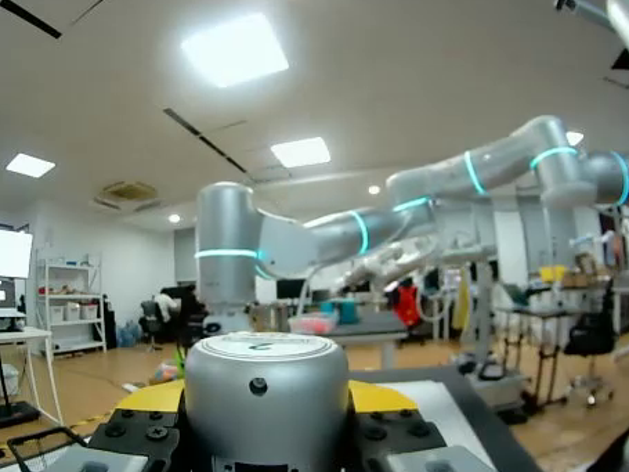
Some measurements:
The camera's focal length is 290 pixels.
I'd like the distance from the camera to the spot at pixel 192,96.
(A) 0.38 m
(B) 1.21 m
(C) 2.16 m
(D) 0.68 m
C
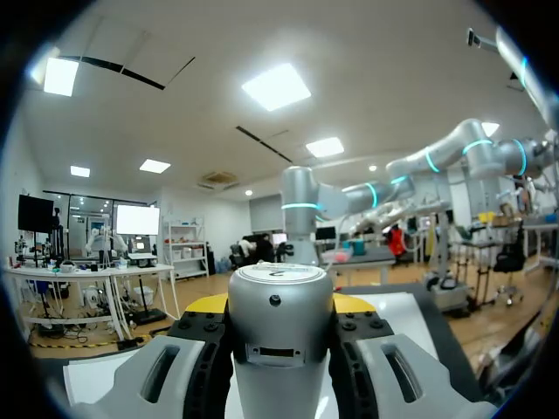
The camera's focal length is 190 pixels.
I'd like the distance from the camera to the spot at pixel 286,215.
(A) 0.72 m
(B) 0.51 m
B
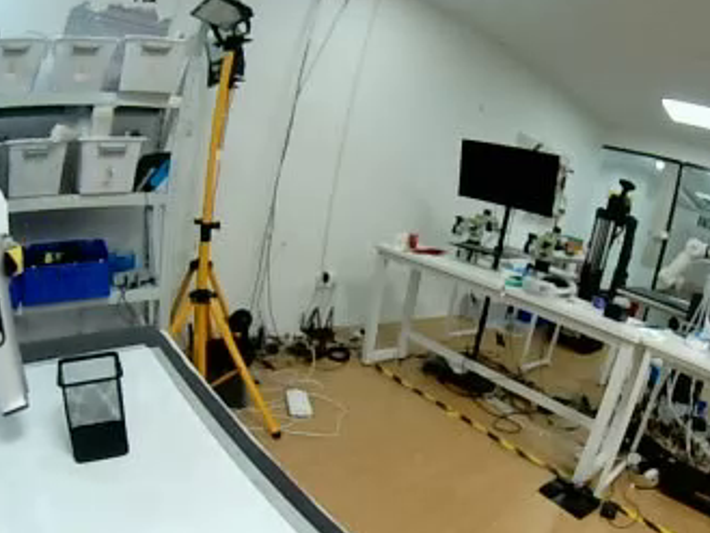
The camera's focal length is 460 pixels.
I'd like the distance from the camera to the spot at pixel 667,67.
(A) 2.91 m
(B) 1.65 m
A
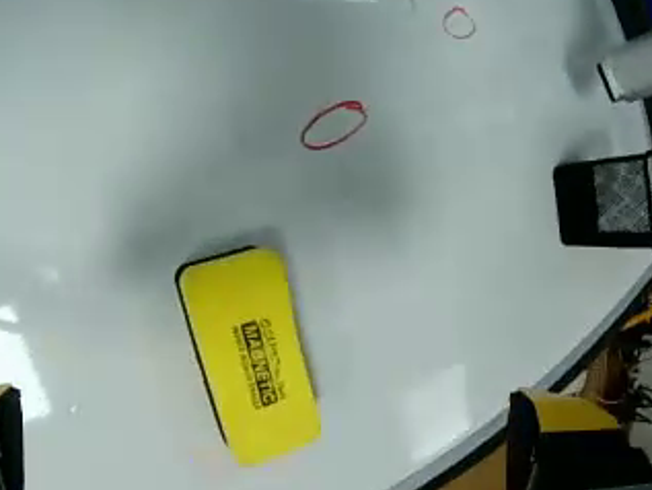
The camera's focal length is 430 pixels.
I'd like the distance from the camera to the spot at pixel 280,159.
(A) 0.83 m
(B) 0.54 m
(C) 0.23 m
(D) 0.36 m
C
